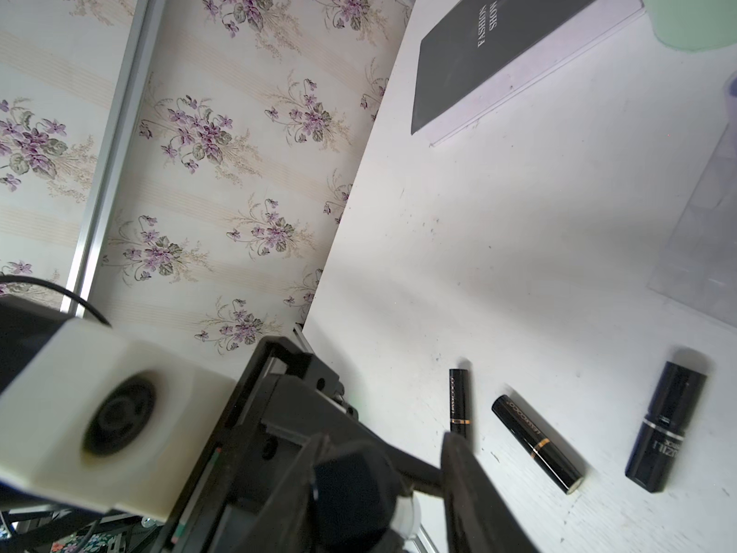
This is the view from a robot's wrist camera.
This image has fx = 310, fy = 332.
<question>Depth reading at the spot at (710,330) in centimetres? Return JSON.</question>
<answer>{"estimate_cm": 19.4}</answer>
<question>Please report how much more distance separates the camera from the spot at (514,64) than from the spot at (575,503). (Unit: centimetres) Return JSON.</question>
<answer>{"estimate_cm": 9.8}</answer>
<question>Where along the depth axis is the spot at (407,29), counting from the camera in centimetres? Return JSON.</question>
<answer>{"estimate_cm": 62.6}</answer>
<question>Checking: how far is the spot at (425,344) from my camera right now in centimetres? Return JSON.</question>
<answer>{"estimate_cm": 39.5}</answer>
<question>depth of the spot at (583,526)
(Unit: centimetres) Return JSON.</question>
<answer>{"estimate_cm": 22.7}</answer>
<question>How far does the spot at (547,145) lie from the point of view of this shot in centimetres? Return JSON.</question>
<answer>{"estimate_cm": 31.8}</answer>
